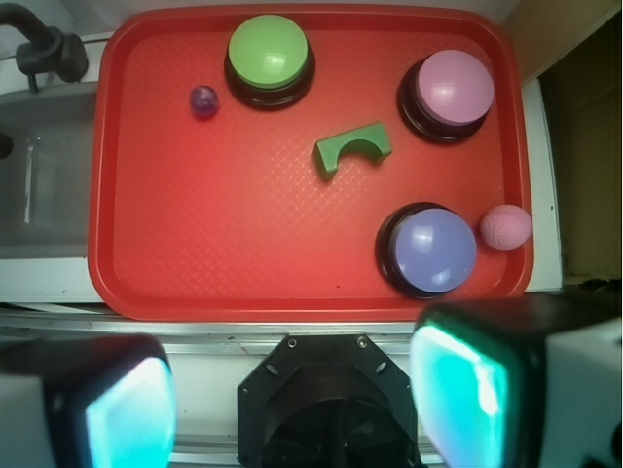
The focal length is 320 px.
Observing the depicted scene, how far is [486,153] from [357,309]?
20.3cm

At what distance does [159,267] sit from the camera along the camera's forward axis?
0.985ft

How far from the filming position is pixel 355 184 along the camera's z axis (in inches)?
12.12

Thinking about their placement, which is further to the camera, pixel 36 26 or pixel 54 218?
pixel 54 218

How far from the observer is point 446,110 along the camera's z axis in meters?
0.28

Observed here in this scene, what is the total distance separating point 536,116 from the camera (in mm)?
318

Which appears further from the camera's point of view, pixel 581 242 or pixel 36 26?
pixel 581 242

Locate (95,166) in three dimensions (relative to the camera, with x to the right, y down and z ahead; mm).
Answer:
(-187, -68, 291)

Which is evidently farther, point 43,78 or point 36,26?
point 43,78

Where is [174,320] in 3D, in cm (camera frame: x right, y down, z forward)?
(-10.8, 7.3, 28.5)

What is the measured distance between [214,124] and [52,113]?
6.81 inches

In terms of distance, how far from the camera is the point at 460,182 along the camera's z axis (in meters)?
0.31

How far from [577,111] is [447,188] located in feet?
0.50

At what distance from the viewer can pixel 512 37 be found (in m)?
0.30

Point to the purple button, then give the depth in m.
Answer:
[435,250], 0.265 m

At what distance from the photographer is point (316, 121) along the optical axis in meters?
0.31

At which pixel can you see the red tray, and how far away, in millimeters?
(244,264), 302 millimeters

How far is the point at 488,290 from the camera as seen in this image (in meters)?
0.30

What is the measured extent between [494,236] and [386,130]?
14.0cm
